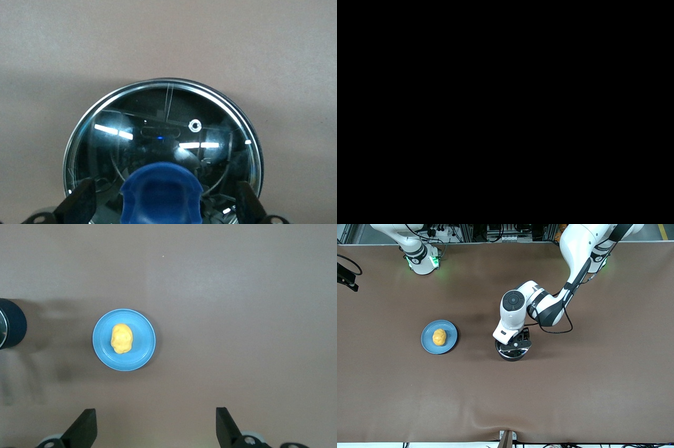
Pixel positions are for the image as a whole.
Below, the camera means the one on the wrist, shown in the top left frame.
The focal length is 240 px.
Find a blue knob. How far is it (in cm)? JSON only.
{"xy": [160, 204], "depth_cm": 16.6}
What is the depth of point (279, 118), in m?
0.287
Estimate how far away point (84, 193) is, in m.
0.133
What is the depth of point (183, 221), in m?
0.165
